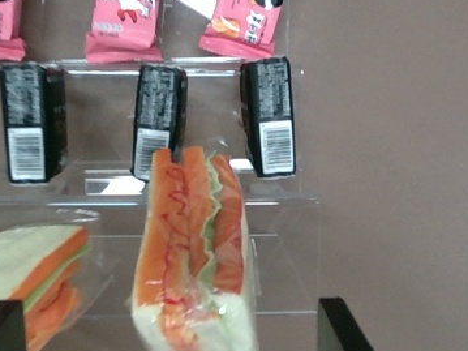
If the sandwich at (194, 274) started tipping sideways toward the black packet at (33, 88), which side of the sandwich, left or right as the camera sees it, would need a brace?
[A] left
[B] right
A
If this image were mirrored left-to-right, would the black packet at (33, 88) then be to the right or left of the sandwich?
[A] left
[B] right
B
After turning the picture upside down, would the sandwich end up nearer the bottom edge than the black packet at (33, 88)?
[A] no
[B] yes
A
